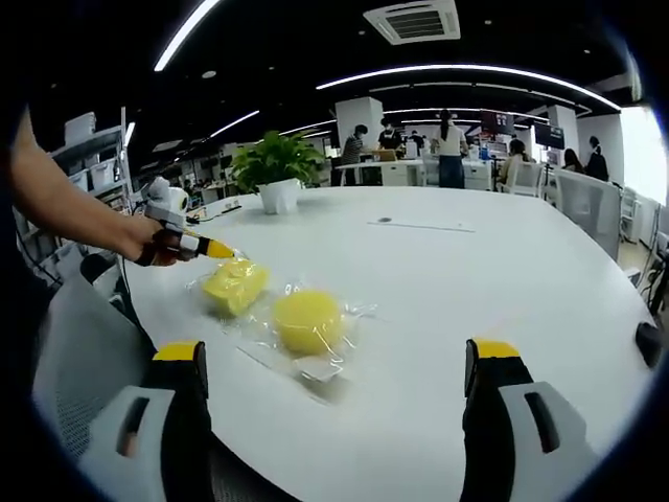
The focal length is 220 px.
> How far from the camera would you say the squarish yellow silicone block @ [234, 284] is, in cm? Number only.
30.4
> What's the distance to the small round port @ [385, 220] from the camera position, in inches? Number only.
24.3
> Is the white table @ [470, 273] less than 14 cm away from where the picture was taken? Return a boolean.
false
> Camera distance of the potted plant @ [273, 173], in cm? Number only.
76.3
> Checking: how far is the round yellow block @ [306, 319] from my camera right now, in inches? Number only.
8.8
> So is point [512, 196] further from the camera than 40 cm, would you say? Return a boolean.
true
